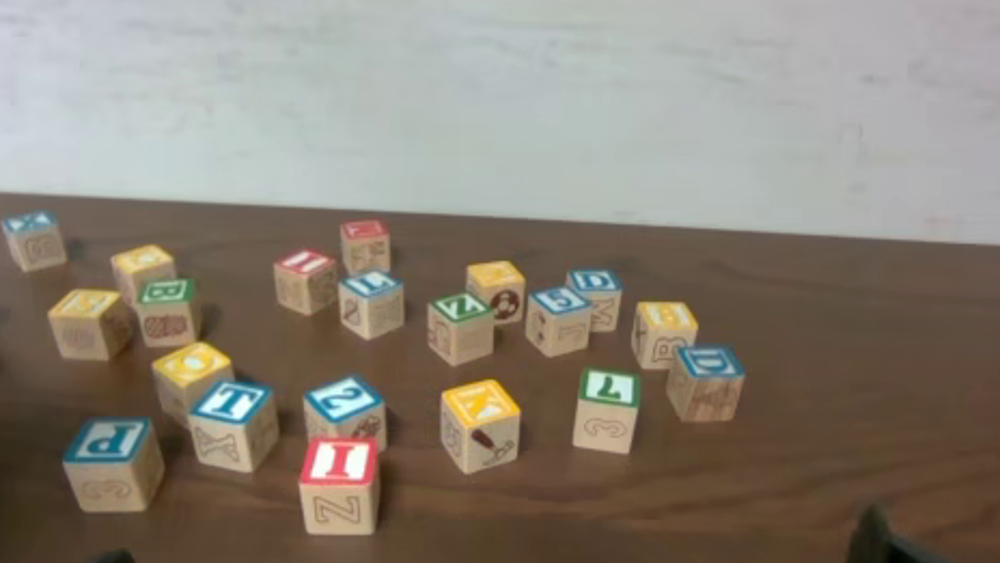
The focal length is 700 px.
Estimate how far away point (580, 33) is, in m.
0.531
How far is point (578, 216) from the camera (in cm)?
61.1
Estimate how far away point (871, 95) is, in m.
0.547
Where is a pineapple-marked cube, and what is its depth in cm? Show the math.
Location: (89, 320)
Opposite edges: (90, 290), (90, 359)
Span in the image = 359 - 290 = 69 px
True span: about 4.0 cm
Distance from the camera = focal length * true span / span in the image = 700 * 4.0 / 69 = 40.6 cm
